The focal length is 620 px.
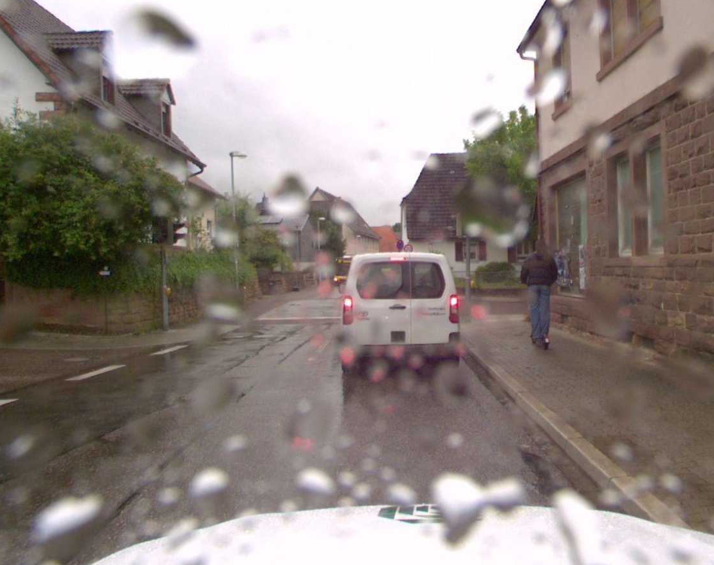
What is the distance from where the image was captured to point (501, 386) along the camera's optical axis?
8.11 meters

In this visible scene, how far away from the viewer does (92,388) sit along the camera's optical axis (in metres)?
16.2

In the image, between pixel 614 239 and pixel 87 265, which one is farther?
pixel 87 265

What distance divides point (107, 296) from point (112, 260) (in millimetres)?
891

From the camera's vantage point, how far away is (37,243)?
1541 cm

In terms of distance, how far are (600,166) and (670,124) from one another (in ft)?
8.58

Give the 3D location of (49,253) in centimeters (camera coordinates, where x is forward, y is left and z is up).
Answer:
(1592, 731, 70)

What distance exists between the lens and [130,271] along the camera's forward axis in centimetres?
1631

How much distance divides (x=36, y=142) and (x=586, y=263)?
1237cm

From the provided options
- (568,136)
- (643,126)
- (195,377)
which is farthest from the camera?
(568,136)

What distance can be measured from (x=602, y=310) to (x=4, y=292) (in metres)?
15.6

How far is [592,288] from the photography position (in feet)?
35.4

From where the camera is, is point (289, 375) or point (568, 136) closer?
point (289, 375)

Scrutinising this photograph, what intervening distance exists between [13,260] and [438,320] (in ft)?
39.6

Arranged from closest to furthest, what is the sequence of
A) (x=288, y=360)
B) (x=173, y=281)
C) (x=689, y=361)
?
(x=689, y=361), (x=288, y=360), (x=173, y=281)

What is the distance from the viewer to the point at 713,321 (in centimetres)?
676

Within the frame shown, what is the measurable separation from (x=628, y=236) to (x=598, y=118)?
6.93ft

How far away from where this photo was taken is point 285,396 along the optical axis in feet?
25.6

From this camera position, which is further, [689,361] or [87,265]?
[87,265]

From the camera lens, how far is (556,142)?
13.0m

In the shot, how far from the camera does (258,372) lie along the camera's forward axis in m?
9.65

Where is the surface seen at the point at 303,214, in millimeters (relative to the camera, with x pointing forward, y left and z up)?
(68920, 5425, 7360)

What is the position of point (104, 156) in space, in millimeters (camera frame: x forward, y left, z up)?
(15453, 5892, 2955)
